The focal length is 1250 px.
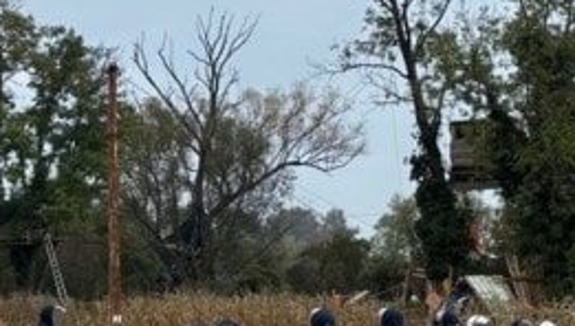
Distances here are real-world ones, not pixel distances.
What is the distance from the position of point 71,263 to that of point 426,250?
2224 cm

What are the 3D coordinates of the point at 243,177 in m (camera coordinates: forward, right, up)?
(58.78, -2.08, -0.67)

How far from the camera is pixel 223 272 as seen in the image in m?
59.9

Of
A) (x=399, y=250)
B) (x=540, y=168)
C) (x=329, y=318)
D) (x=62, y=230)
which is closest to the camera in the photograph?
(x=329, y=318)

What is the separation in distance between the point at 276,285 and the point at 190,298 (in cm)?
2817

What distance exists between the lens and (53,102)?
2194 inches

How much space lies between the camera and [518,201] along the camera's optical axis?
37432mm

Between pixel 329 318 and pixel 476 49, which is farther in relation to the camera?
pixel 476 49

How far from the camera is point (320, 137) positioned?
58309 millimetres

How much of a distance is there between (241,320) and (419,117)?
15.8 m

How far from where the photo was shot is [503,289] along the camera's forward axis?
36978mm

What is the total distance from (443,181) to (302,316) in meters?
16.5

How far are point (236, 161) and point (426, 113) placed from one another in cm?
1949

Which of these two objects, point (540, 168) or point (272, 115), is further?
point (272, 115)

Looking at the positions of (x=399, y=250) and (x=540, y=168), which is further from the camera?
(x=399, y=250)

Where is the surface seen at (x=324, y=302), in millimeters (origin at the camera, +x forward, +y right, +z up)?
(25502, 761, -2847)

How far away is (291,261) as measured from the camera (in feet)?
221

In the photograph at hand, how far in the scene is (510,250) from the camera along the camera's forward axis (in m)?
39.0

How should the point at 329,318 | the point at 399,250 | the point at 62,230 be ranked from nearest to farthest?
the point at 329,318, the point at 62,230, the point at 399,250

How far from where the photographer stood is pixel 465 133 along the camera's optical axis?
1570 inches

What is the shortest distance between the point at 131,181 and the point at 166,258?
4.31 metres

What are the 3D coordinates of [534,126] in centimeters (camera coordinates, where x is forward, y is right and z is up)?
(3787, 748, 111)

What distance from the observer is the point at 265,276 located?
195ft
